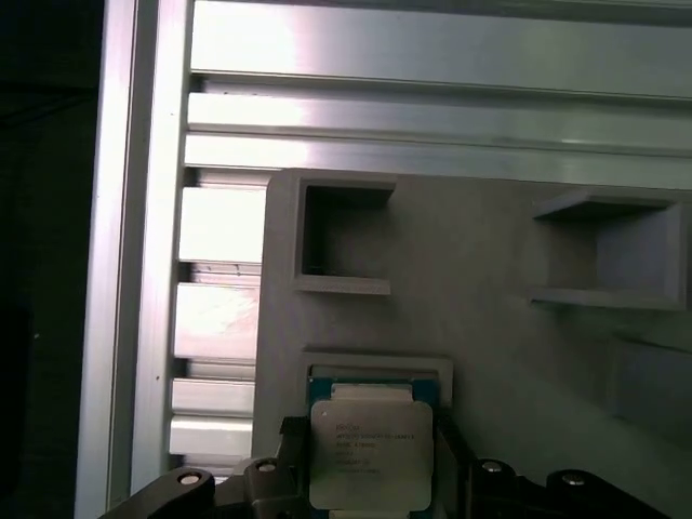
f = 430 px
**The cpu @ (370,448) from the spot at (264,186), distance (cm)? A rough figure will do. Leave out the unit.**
11

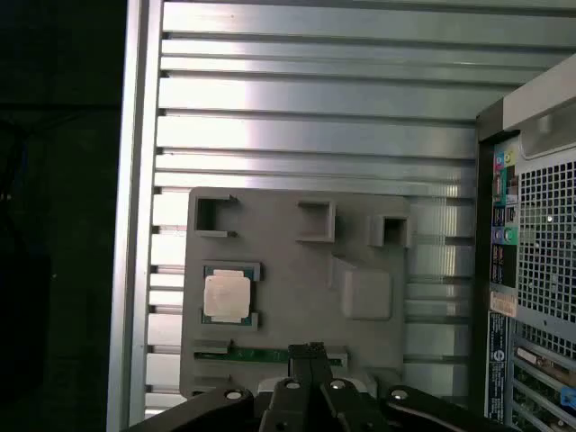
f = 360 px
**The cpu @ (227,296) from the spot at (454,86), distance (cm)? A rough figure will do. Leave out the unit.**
31

